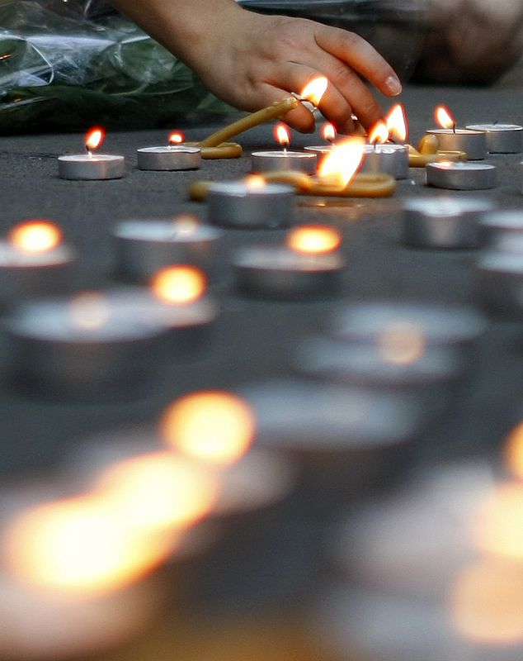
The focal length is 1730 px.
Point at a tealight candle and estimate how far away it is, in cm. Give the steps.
Location: (333, 433)
Opposite edges: (241, 393), (404, 458)
Span in pixels = sqrt((404 - 241)^2 + (458 - 393)^2) = 175 px
True span: about 3.7 cm
Distance = focal length * true span / span in pixels = 1730 * 3.7 / 175 = 36.6 cm
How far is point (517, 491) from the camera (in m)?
0.356
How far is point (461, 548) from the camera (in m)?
0.337
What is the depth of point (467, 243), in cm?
51.7
